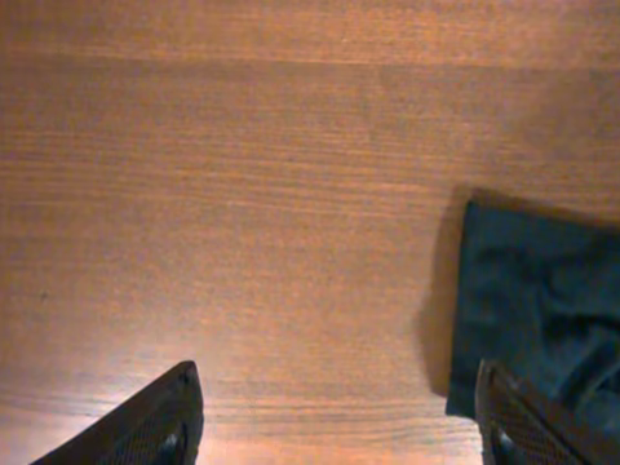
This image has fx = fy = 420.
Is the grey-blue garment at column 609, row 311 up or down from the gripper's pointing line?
down
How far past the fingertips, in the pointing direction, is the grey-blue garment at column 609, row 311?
0.167 metres
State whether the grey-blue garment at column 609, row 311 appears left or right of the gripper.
right
